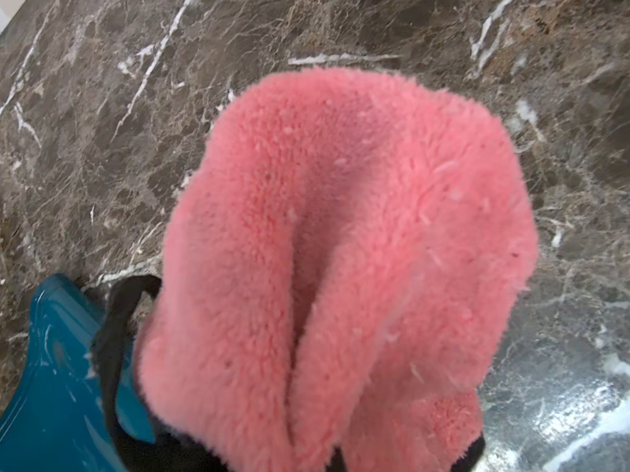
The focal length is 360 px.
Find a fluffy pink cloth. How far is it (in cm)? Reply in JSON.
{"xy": [387, 255], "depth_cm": 7.7}
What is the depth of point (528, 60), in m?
0.224
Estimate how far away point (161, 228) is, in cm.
31.0
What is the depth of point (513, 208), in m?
0.086
